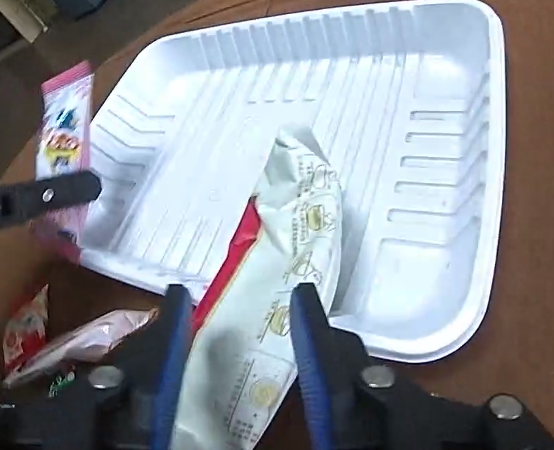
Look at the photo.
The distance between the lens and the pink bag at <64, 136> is 22.9 cm.
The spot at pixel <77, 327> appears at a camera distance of 24.3 cm.
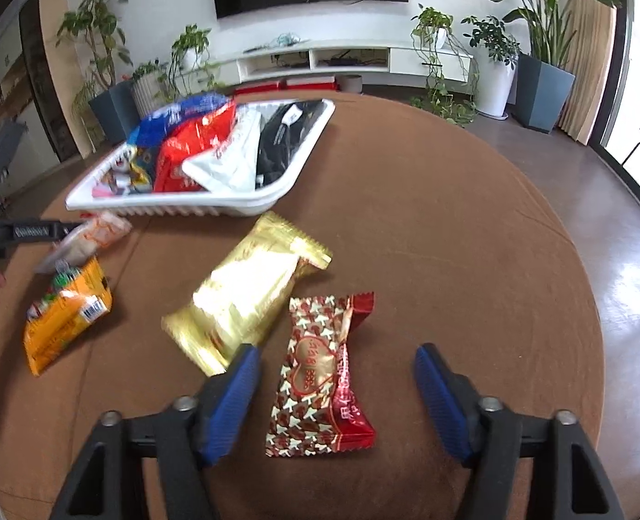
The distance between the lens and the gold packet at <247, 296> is 13.0 cm.
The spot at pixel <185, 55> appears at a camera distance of 144.0 cm.
